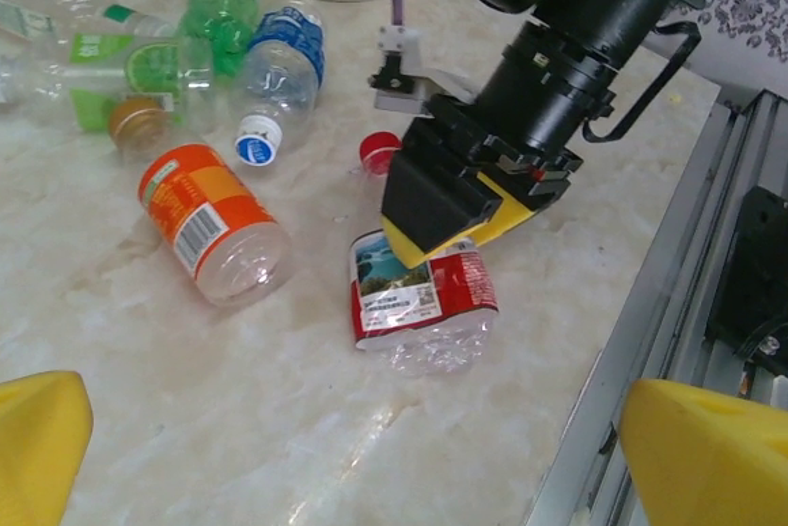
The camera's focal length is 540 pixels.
> does the orange label seen at 194,200 fall within 30 cm of gripper tips
Options: Yes | No
Yes
> pointing at the green bottle seen at 222,3: required horizontal and vertical move
Options: left 10.9 cm / down 3.2 cm | right 10.9 cm / down 3.2 cm | left 10.9 cm / up 3.2 cm | right 10.9 cm / up 3.2 cm
left 10.9 cm / up 3.2 cm
> How far forward, along the gripper's axis, is the green bottle seen at 222,3 from the tips of the jaws?
Options: 39.3 cm | 55.4 cm
39.3 cm
